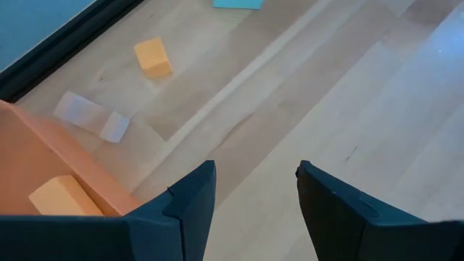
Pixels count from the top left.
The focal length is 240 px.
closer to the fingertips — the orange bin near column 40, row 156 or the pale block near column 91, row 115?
pale block
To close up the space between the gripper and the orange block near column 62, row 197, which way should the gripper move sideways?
left
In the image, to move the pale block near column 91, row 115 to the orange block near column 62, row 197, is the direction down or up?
down
